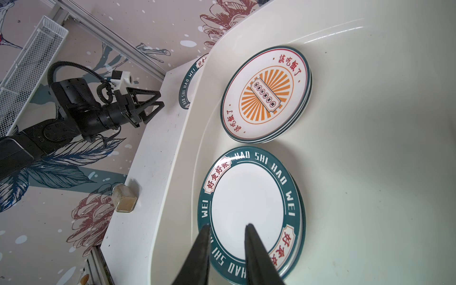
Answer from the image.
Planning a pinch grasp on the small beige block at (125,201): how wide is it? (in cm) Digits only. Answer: 8.3
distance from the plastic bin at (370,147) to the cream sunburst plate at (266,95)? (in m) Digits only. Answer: 0.169
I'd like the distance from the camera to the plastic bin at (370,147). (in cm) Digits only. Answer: 19.1
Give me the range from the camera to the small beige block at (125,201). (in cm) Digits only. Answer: 49.6
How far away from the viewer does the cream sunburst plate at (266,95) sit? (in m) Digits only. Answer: 0.298
